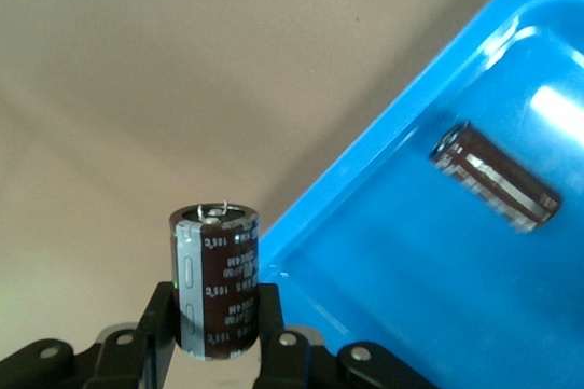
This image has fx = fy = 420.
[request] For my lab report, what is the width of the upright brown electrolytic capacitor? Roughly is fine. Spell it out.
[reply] three centimetres
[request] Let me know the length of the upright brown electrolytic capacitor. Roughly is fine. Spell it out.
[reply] five centimetres
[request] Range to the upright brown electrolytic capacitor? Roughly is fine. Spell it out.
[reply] thirteen centimetres
